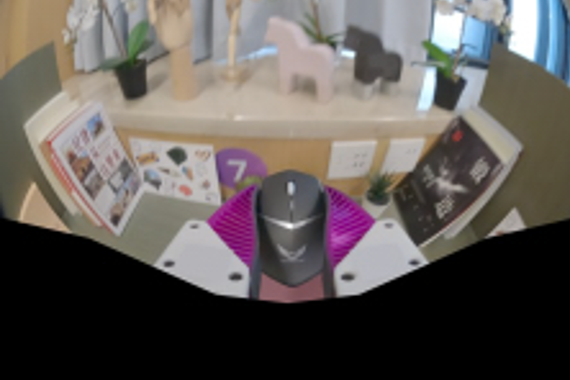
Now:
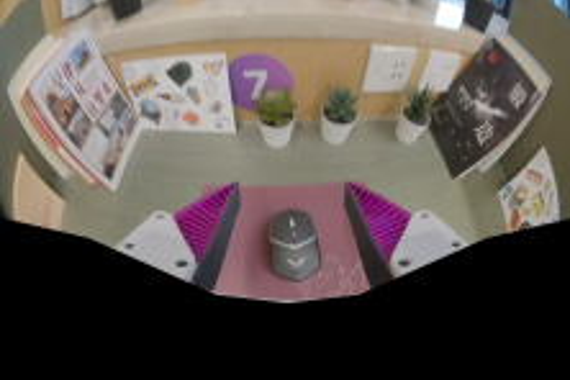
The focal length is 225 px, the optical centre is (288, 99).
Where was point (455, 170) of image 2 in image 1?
[418, 240]
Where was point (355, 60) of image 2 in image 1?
[319, 154]
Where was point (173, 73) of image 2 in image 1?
[171, 154]
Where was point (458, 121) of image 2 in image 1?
[421, 198]
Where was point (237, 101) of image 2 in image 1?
[223, 181]
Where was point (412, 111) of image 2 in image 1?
[372, 194]
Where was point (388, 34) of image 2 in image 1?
[348, 132]
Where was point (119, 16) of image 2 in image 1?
[128, 96]
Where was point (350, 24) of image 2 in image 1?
[312, 126]
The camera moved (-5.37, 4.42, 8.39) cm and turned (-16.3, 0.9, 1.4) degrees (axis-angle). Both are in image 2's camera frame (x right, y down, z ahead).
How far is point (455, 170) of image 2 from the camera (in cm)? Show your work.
In image 1: (418, 240)
Lens distortion: too large to triangulate
Depth by eye ≈ 31.5 cm
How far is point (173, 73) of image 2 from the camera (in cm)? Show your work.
In image 1: (171, 154)
Lens distortion: too large to triangulate
Depth by eye ≈ 33.9 cm
